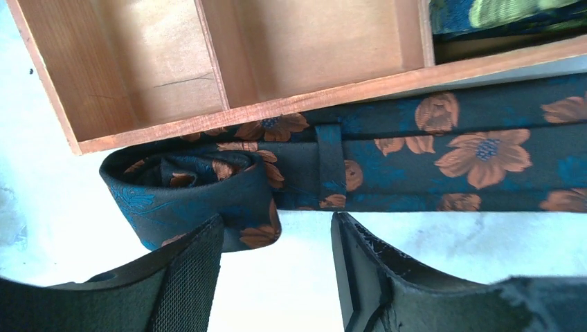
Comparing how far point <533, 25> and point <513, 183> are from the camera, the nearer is point <533, 25>.
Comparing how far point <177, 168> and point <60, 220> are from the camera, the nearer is point <177, 168>.
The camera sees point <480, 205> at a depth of 16.2 cm.
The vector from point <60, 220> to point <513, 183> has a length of 30.6 cm.
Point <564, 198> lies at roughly 15.5 cm from the camera.
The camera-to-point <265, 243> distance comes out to 15.7 cm.
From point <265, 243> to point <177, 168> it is 6.5 cm.
